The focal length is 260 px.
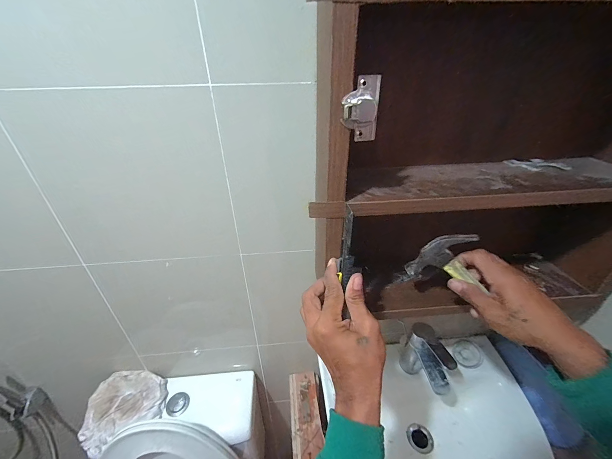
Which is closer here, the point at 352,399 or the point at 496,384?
the point at 352,399

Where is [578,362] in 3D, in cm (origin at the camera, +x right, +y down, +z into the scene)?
(29.1, 14.2, 28.1)

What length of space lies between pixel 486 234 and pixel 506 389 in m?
0.382

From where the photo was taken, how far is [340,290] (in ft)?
1.113

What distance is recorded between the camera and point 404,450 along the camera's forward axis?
2.058 feet

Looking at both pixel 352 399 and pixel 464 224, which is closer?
pixel 352 399

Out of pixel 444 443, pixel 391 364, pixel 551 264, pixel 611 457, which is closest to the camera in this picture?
pixel 611 457

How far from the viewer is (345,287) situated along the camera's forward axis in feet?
1.125

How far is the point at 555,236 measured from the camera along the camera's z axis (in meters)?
0.502

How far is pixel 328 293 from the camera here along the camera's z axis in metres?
0.335

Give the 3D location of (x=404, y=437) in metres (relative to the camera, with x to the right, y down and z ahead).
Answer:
(0.242, 0.513, 0.648)

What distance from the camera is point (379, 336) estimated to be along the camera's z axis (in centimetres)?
30.8

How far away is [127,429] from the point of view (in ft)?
1.818

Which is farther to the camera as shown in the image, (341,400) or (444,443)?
(444,443)

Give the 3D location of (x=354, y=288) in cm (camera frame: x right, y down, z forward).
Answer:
(6.2, 7.5, 33.6)

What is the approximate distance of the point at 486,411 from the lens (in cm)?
63.2

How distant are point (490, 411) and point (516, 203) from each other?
22.54 inches

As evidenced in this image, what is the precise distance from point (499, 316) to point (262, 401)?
2.662 feet

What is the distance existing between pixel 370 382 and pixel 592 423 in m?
0.251

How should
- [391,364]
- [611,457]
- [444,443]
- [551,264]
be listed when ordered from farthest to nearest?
[391,364]
[444,443]
[551,264]
[611,457]

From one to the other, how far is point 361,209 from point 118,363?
31.10 inches

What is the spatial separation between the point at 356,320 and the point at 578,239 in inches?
18.44

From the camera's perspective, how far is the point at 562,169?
0.402m
